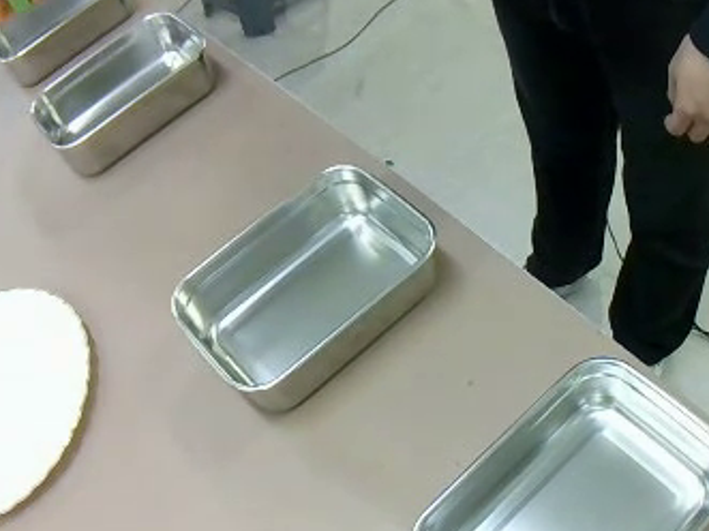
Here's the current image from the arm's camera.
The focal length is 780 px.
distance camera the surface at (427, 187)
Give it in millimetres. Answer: 1864
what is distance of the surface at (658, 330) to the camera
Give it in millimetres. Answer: 1285
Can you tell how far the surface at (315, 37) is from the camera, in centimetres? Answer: 232.0
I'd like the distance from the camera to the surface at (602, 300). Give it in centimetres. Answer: 156.3
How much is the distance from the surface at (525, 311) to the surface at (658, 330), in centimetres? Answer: 82.9
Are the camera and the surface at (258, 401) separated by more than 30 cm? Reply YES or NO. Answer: YES
